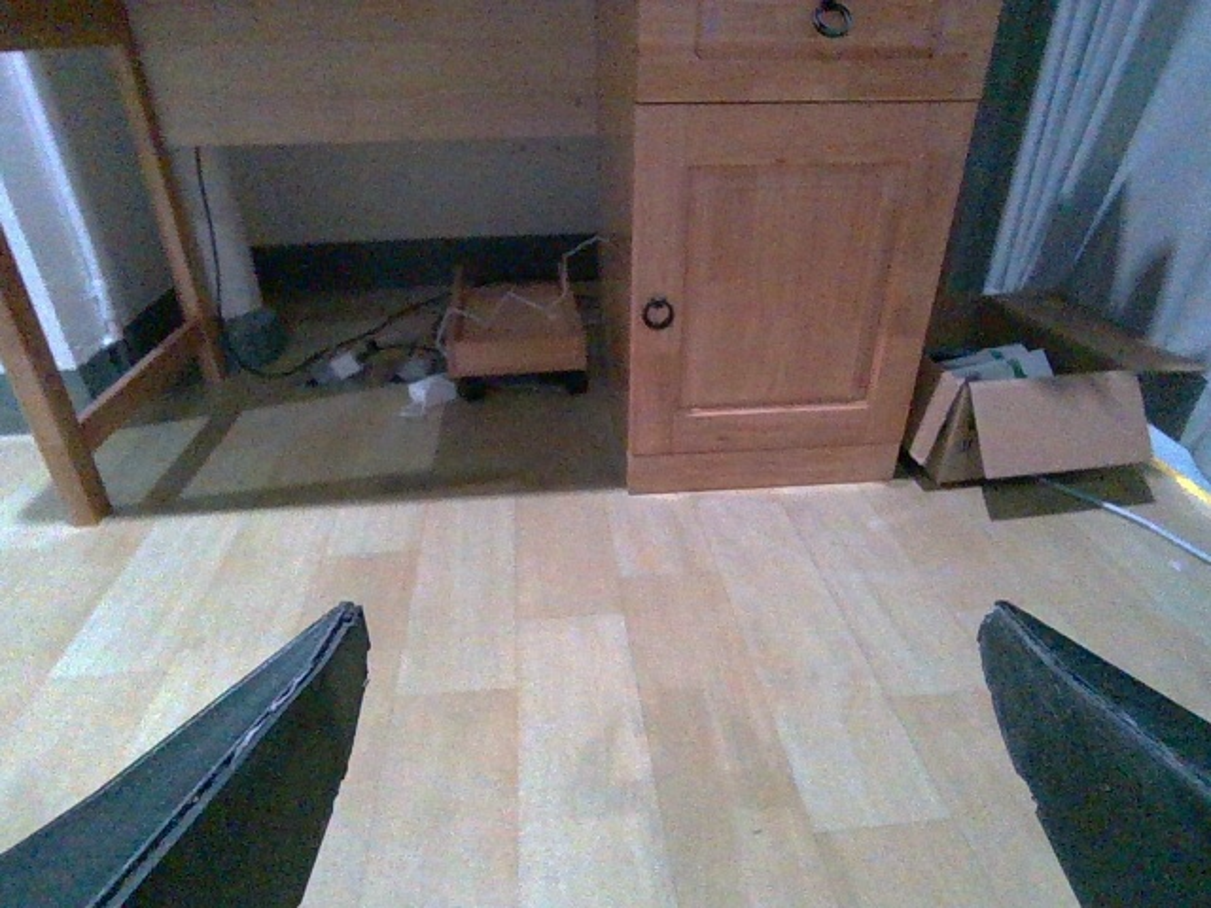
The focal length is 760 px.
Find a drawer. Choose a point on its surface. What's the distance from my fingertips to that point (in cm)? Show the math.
Where the fingertips would meet: at (665, 632), depth ≈ 10.0 cm
Drawer: at (704, 48), depth ≈ 83.2 cm
Forward = object depth - fingertip depth = 83.2 - 10.0 = 73.2 cm
Right of the fingertips ≈ 10.2 cm
Down from the fingertips ≈ -48.4 cm
Straight-line distance = sqrt(forward^2 + right^2 + down^2) = sqrt(73.2^2 + 10.2^2 + (-48.4)^2) = 88.3 cm
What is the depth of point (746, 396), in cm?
104.5
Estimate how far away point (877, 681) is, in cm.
80.2
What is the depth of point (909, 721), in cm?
75.4
